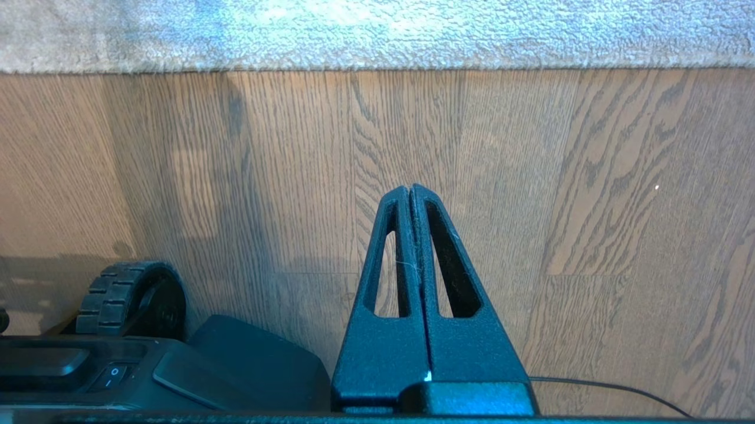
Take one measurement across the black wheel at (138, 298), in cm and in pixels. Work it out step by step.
Real span: about 12.4 cm
Opposite edges: (85, 296), (184, 301)
Span in pixels = sqrt((184 - 85)^2 + (301 - 296)^2) = 99 px
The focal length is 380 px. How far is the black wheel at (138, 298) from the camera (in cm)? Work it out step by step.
Distance from the camera = focal length * real span / span in pixels = 380 * 12.4 / 99 = 47.6 cm
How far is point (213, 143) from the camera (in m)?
0.456
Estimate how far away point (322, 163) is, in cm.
46.1
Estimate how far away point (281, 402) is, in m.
0.443
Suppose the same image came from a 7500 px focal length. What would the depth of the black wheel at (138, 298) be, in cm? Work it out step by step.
Distance from the camera = focal length * real span / span in pixels = 7500 * 12.4 / 99 = 939.4 cm
